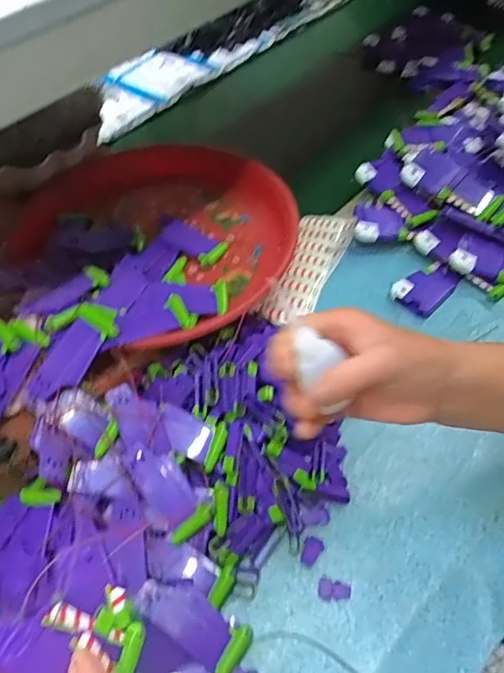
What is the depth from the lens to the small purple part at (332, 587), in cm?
43.5
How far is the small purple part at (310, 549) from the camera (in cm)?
45.6
